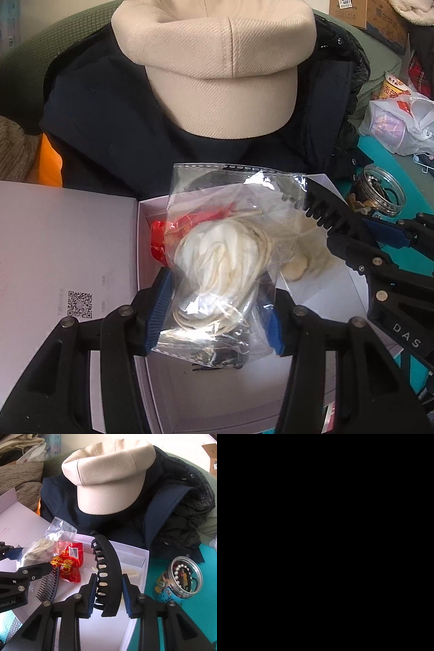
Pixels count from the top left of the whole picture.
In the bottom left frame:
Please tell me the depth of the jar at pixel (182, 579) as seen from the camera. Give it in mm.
134
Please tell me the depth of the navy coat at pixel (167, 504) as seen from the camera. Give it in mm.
146
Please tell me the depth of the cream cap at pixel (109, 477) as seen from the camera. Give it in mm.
124
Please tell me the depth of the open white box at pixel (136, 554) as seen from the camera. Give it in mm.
197
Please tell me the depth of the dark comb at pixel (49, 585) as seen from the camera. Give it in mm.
160
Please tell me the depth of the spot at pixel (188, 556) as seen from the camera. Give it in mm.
208
